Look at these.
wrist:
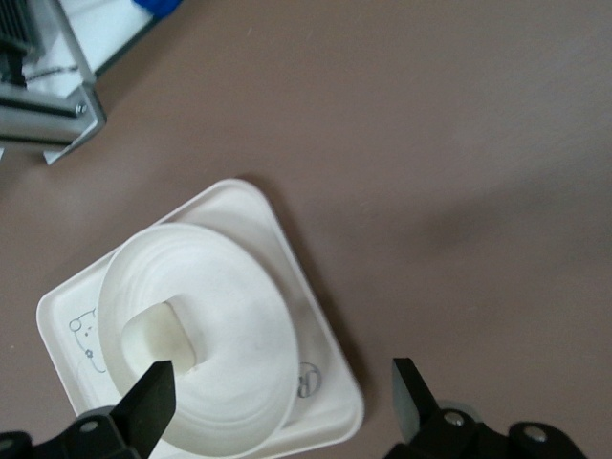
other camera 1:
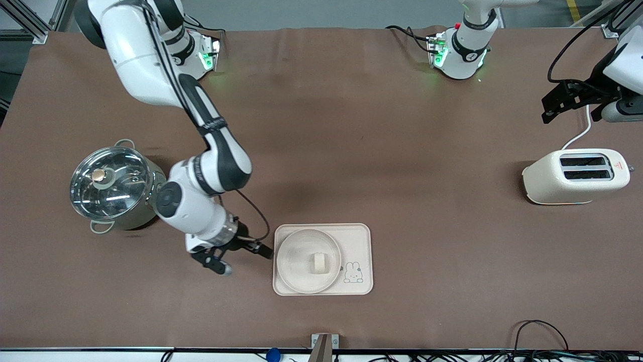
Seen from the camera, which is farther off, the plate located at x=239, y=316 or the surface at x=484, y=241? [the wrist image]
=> The plate located at x=239, y=316
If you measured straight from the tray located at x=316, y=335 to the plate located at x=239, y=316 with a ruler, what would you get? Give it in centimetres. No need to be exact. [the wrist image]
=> ~6 cm
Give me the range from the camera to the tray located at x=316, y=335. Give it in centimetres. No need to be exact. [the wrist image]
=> ~28 cm
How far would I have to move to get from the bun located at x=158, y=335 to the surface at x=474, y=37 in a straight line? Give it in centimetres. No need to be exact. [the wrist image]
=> ~30 cm
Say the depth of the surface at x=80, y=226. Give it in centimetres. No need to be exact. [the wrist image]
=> ~35 cm
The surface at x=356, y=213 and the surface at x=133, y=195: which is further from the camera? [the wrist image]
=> The surface at x=133, y=195
